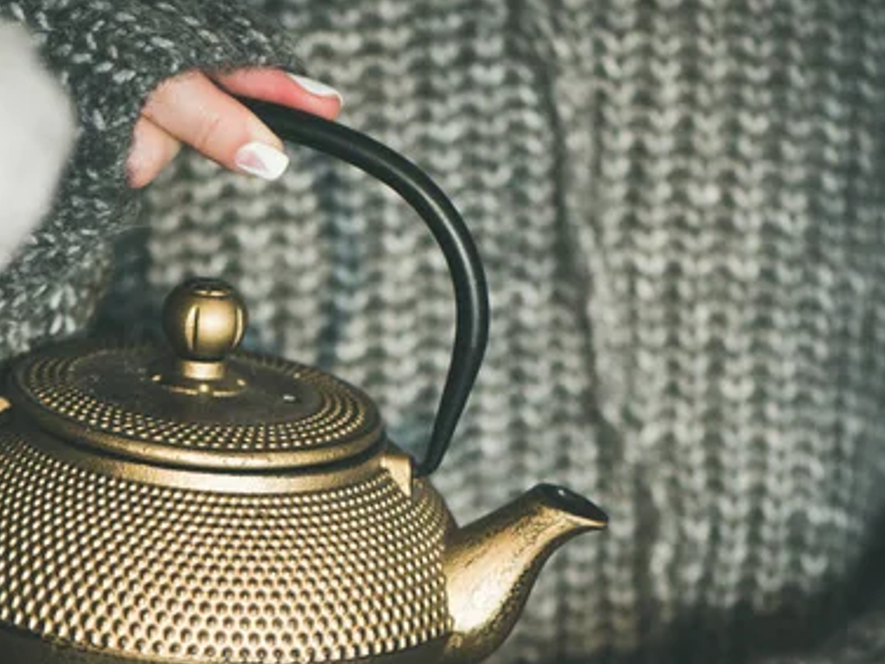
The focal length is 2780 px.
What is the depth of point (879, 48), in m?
0.963
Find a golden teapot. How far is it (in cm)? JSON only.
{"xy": [219, 526], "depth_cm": 69.4}
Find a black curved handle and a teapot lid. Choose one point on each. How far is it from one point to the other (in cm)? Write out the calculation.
Black curved handle: at (437, 226), depth ≈ 72.8 cm
Teapot lid: at (198, 397), depth ≈ 72.0 cm
Offset in the image plane ≈ 7.7 cm
Depth offset = 72.8 - 72.0 = 0.8 cm
Straight-line distance = √(offset in the image plane² + depth offset²) = √(7.7² + 0.8²) = 7.7 cm
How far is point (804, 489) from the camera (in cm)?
97.8
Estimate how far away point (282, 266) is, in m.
0.930
